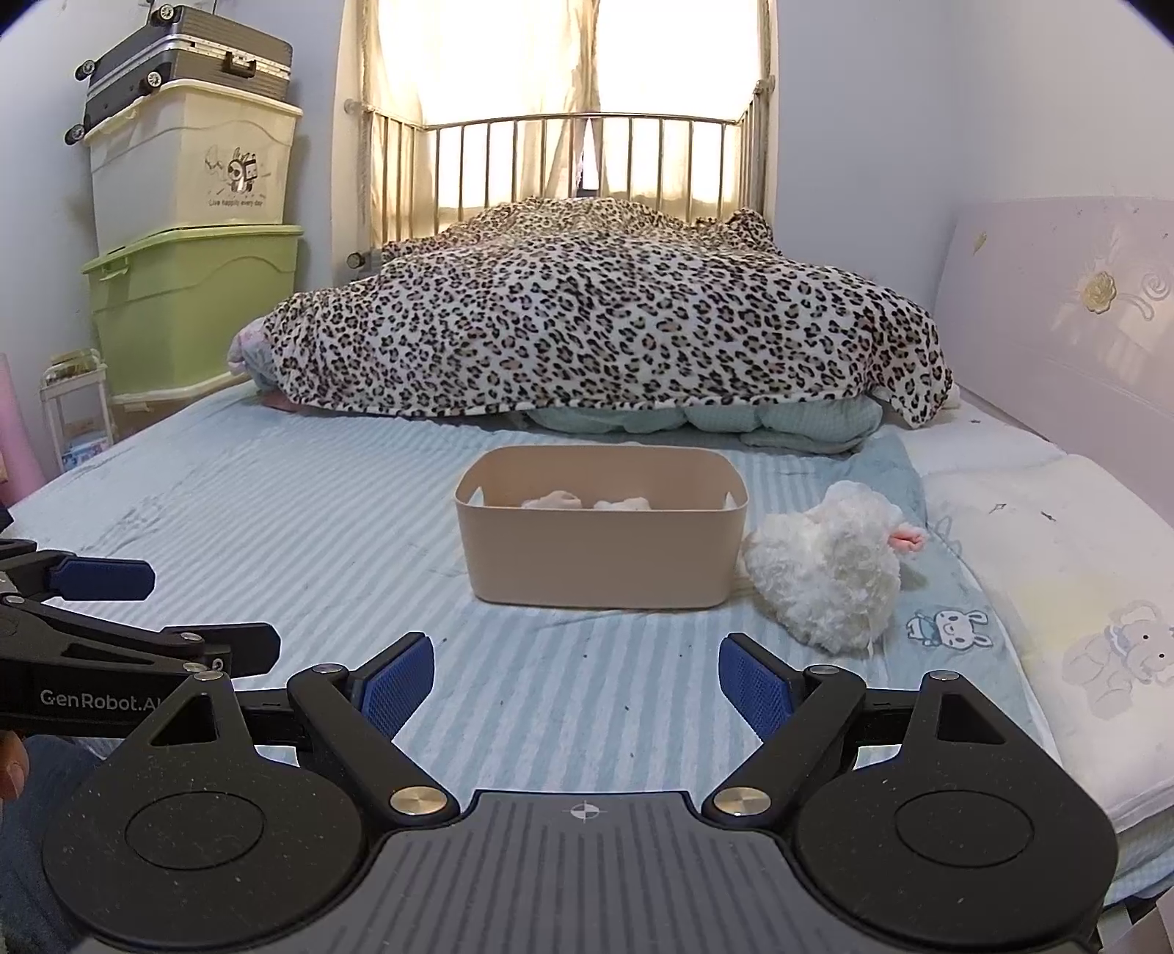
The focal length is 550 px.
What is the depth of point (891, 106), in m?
1.088
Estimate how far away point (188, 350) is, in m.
1.176
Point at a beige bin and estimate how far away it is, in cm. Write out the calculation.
Location: (602, 544)
Edge pixels: (458, 526), (745, 526)
Size in pixels = 745 - 458 = 287 px
Physical size: about 27.8 cm
Distance = focal length * physical size / size in pixels = 550 * 27.8 / 287 = 53.3 cm
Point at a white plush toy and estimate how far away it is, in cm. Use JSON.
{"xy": [830, 580], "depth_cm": 47.5}
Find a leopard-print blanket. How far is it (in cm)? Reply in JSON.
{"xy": [602, 316], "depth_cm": 94.3}
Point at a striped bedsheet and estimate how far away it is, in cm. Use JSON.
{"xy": [294, 514], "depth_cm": 71.3}
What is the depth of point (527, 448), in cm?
69.5
